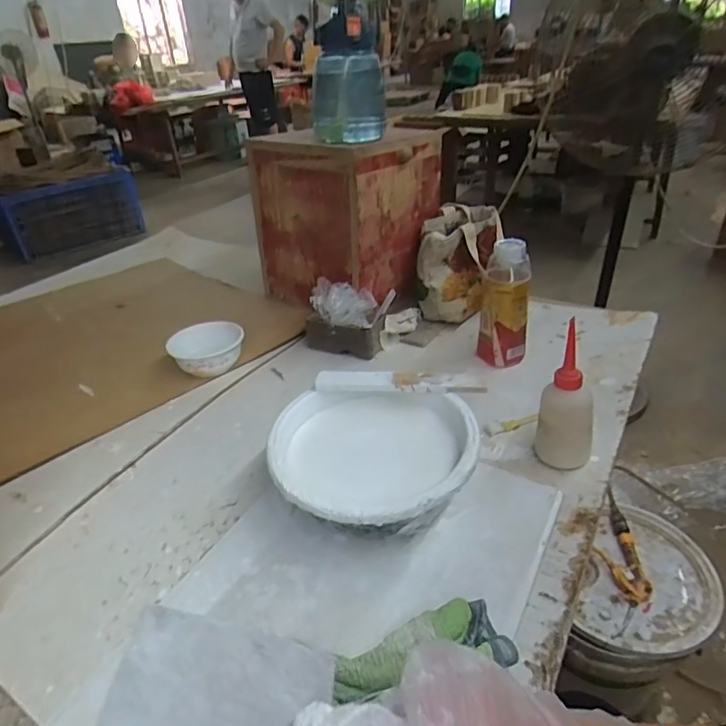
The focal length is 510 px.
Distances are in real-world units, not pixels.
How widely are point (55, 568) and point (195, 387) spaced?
1.025 ft

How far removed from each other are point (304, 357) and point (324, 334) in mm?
50

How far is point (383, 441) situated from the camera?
60.3cm

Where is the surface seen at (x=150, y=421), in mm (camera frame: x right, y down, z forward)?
(-295, 81, 714)

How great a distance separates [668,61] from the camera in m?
1.153

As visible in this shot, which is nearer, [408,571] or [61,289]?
[408,571]

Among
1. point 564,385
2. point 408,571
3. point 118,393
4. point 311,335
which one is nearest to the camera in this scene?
point 408,571

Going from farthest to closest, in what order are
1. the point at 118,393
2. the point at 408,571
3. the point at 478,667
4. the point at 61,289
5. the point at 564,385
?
1. the point at 61,289
2. the point at 118,393
3. the point at 564,385
4. the point at 408,571
5. the point at 478,667

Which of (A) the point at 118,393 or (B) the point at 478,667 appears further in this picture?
(A) the point at 118,393

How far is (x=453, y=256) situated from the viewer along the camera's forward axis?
2.939 ft

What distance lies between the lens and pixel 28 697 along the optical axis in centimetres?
43.2

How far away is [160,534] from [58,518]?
0.413 feet

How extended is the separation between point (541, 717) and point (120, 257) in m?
1.360

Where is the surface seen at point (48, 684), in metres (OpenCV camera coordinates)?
(-0.269, 0.275, 0.440)

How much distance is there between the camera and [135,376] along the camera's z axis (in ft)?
2.642

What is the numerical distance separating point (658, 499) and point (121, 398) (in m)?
1.260

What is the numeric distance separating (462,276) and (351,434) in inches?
16.87

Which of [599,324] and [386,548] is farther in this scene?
[599,324]

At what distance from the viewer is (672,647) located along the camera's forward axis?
2.574 ft

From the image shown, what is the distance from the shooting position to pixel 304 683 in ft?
0.910

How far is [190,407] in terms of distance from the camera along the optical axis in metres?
0.739

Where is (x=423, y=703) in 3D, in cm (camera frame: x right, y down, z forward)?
(2.8, 15.8, 23.9)

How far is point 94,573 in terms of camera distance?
1.732 ft
